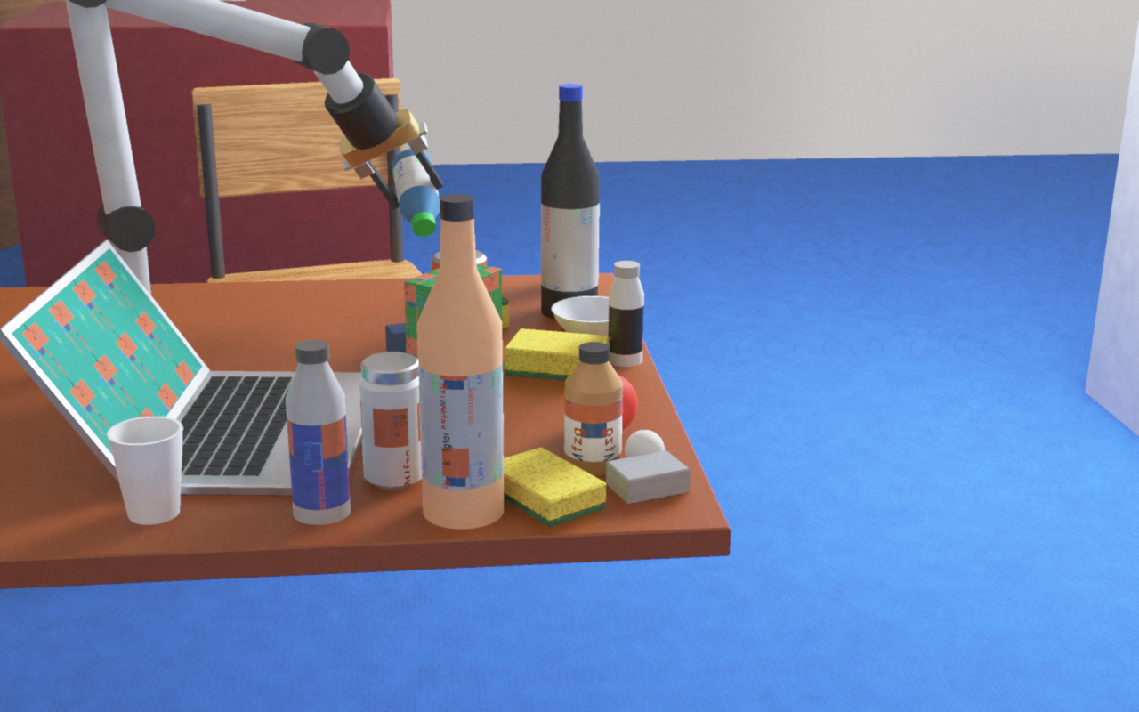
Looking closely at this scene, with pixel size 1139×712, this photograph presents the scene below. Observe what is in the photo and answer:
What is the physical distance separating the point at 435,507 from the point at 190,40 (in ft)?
6.952

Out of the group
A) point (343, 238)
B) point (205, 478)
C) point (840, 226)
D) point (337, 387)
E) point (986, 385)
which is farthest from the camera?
point (840, 226)

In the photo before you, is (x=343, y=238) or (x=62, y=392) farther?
(x=343, y=238)

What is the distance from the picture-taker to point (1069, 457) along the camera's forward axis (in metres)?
3.199

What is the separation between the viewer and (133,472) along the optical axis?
4.134 ft

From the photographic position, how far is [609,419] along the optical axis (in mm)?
1375

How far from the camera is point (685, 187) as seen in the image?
5.663 meters

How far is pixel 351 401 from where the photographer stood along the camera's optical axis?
5.041ft

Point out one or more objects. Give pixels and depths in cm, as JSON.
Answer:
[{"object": "bottle", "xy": [593, 410], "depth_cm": 136.7}, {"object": "block", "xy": [648, 477], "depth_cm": 133.0}]

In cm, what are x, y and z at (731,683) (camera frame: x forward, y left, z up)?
(233.5, -27.0, -54.6)

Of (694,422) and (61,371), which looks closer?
(61,371)

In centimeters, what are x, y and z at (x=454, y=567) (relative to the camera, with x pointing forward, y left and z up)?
(127.0, 10.5, -19.2)

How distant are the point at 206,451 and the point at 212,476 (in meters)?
0.059

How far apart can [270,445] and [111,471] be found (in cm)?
16.0

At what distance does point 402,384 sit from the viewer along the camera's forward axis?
132.2 centimetres

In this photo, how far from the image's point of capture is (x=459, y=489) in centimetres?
126.7

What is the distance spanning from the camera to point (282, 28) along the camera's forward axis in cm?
159.9

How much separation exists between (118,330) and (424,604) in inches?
47.56
